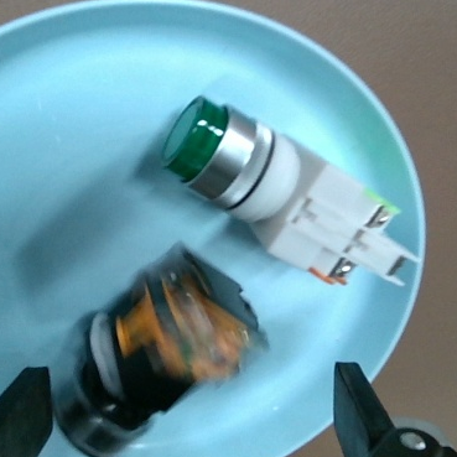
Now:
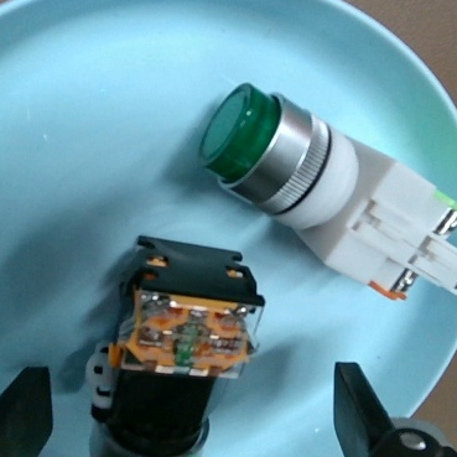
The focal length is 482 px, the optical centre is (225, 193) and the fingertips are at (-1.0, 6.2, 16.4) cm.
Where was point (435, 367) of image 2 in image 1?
[384, 346]
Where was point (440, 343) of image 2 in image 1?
[386, 324]
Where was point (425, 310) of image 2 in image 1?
[368, 294]
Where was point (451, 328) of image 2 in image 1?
[394, 311]
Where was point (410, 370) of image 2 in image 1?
[358, 349]
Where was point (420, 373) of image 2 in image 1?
[370, 351]
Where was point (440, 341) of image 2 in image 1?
[386, 322]
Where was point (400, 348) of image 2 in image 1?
[349, 328]
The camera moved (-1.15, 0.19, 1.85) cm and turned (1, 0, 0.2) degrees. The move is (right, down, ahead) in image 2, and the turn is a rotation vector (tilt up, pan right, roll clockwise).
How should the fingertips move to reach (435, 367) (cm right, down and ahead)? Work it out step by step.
Same point in image 1: (384, 346)
Lens distortion: small
Without the rotation = (384, 346) rotated by (-1, 0, -0.2) degrees = (385, 355)
Shift in x = 385 - 435 = -50 px
Pixels from centre = 385 - 225 = 160 px
Depth = (focal length · move right - pixels from centre · move ahead) / shift = (482 · (-1.15) - 160 · 1.85) / (-50) = (-554.3 - 296) / (-50) = -850.3 / (-50) = 17.0 cm
Right of the camera = (x - centre x) · depth / focal length = (435 - 225) · 17.0 / 482 = 7.4 cm
Down from the camera = (y - centre y) · depth / focal length = (367 - 193) · 17.0 / 482 = 6.1 cm
Offset = (right, down, depth) - fingertips = (7.4, 6.1, 17.0) - (-1.0, 6.2, 16.4) = (8.4, -0.1, 0.6) cm
Between the fingers? no
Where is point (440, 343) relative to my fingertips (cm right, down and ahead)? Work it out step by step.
Same point in image 1: (386, 324)
Lens distortion: small
Without the rotation = (386, 324) rotated by (-1, 0, -0.2) degrees = (387, 333)
Shift in x = 387 - 440 = -53 px
Pixels from centre = 387 - 225 = 162 px
Depth = (focal length · move right - pixels from centre · move ahead) / shift = (482 · (-1.15) - 162 · 1.85) / (-53) = (-554.3 - 299.7) / (-53) = -854 / (-53) = 16.1 cm
Right of the camera = (x - centre x) · depth / focal length = (440 - 225) · 16.1 / 482 = 7.2 cm
Down from the camera = (y - centre y) · depth / focal length = (343 - 193) · 16.1 / 482 = 5.0 cm
Offset = (right, down, depth) - fingertips = (7.2, 5.0, 16.1) - (-1.0, 6.2, 16.4) = (8.2, -1.2, -0.3) cm
Between the fingers? no
